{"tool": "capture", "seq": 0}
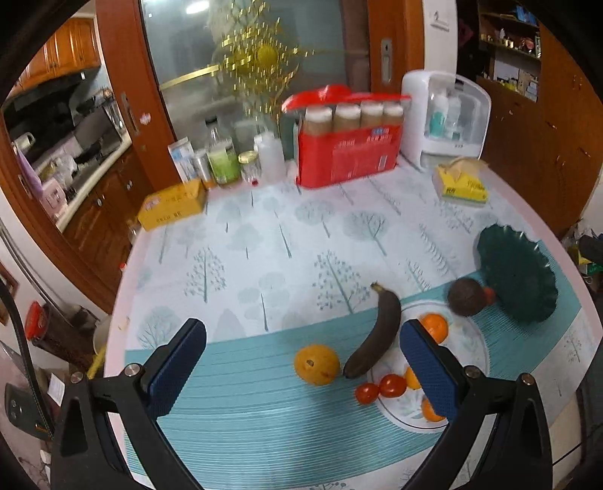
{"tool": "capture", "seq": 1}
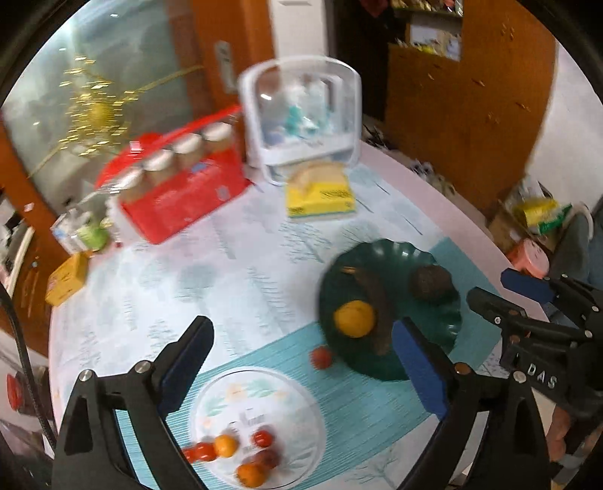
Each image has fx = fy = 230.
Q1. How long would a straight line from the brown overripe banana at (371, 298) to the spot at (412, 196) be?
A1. 0.31 m

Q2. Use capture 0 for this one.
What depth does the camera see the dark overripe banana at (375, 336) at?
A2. 0.27 m

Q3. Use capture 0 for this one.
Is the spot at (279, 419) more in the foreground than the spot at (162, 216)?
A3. Yes

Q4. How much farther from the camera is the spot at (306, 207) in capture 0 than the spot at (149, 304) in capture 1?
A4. 0.11 m

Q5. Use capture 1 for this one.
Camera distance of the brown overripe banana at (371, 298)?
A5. 0.33 m

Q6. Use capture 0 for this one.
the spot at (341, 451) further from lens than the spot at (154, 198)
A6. No

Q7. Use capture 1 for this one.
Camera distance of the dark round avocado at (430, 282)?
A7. 0.31 m

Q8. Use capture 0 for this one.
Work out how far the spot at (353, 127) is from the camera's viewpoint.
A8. 0.43 m

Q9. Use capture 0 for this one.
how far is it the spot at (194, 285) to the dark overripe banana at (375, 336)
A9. 0.31 m

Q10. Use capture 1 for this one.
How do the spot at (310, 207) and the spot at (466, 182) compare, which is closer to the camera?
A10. The spot at (310, 207)

